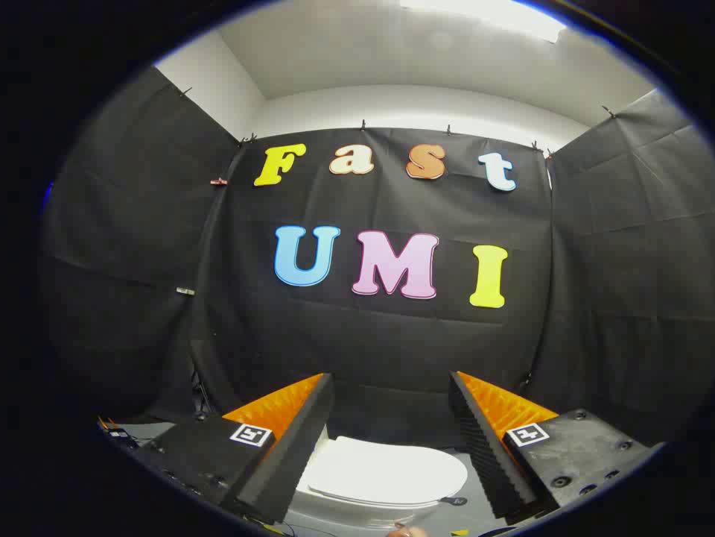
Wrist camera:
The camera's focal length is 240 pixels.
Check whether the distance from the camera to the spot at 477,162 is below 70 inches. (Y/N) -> Y
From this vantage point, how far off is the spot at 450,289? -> The spot at 450,289 sits about 98.6 centimeters away.
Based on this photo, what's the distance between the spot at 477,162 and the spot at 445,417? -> Approximately 156.0 centimeters.
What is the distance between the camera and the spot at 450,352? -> Roughly 94.9 centimeters from the viewpoint.
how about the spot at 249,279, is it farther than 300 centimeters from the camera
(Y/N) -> N
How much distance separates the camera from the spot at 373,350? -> Roughly 103.0 centimeters.
